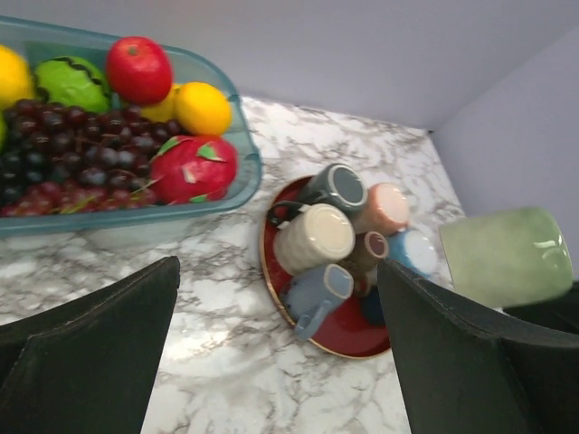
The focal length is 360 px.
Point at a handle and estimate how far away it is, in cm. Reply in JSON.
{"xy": [308, 325], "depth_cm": 43.5}
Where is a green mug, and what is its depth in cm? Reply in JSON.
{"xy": [507, 257], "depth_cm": 29.6}
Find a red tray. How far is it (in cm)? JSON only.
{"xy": [345, 334], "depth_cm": 52.3}
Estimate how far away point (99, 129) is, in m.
0.36
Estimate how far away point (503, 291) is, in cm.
29.9
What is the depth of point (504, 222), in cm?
30.5
